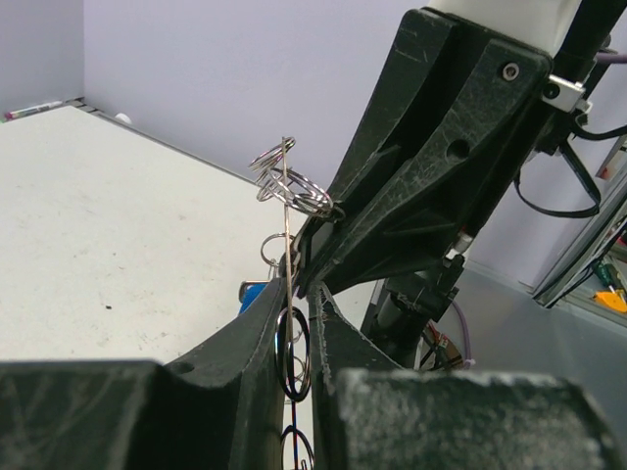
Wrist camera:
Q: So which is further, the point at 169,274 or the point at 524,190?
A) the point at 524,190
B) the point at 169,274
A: A)
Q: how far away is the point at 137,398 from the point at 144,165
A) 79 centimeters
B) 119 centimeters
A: A)
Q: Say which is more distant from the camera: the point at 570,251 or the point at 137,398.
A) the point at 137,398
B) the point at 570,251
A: B)
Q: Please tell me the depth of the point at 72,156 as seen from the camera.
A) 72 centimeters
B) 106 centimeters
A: A)
